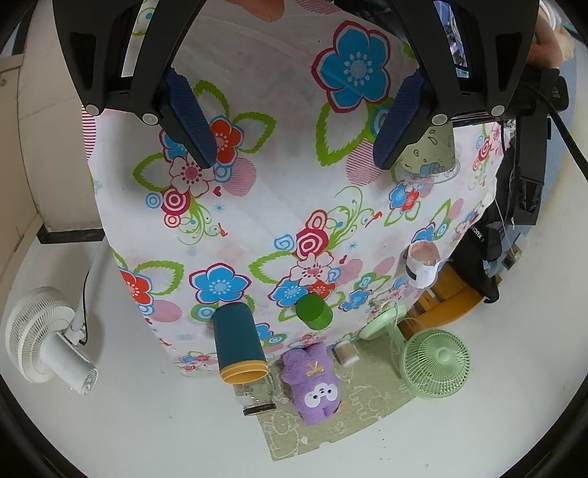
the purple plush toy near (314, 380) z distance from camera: 0.452 m.
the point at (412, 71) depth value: 0.175 m.
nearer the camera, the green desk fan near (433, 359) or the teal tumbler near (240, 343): The teal tumbler.
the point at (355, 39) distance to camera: 0.142 m.
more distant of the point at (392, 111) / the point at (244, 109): The point at (244, 109).
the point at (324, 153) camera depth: 0.210 m.
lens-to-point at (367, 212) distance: 0.284 m.
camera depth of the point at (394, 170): 0.255 m.
